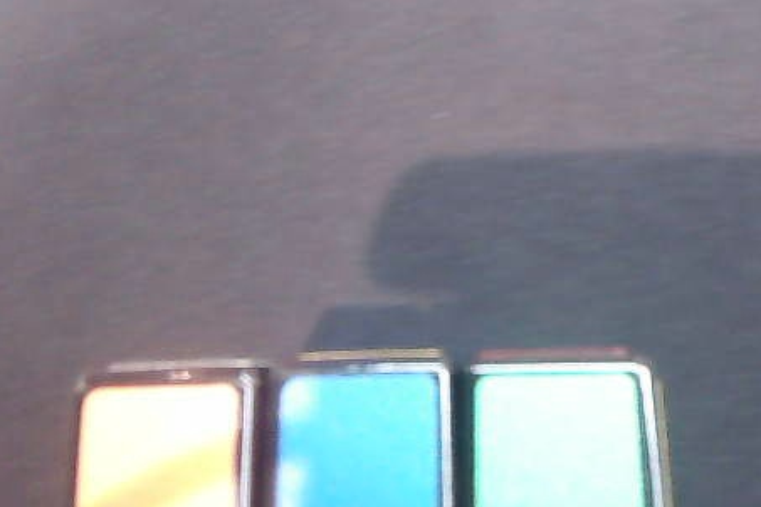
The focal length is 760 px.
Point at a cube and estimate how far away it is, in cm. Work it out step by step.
Position in the image: (165, 432)
Edge pixels: (76, 459), (251, 469)
Size in the image = √((251 - 76)² + (469 - 459)²) = 175 px
True size ≈ 1.7 cm
Distance from the camera = focal length · true size / size in the image = 760 · 1.7 / 175 = 7.4 cm
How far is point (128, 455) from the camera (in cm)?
7.6
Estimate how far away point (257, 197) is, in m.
0.148
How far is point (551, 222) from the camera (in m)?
0.137
